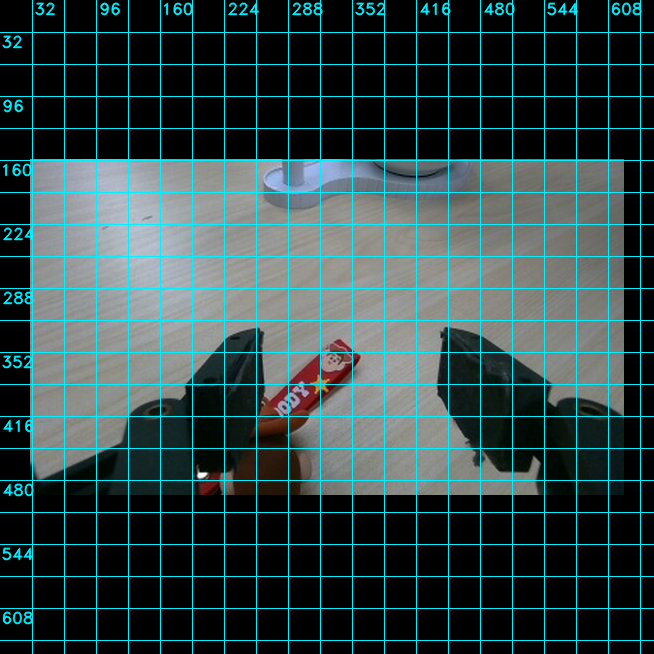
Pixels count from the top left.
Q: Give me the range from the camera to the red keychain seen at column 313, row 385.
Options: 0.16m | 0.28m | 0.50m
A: 0.16m
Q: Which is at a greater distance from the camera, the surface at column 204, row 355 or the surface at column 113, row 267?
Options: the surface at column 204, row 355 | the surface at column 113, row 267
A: the surface at column 113, row 267
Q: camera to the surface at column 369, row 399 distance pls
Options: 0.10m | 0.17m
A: 0.17m
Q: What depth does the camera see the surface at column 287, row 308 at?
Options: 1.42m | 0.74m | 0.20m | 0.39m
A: 0.20m
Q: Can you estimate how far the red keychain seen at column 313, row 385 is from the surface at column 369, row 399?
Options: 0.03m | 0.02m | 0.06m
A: 0.03m
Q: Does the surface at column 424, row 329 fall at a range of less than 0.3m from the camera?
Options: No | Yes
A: Yes
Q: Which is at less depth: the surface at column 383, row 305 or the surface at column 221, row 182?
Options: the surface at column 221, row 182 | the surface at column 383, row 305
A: the surface at column 383, row 305
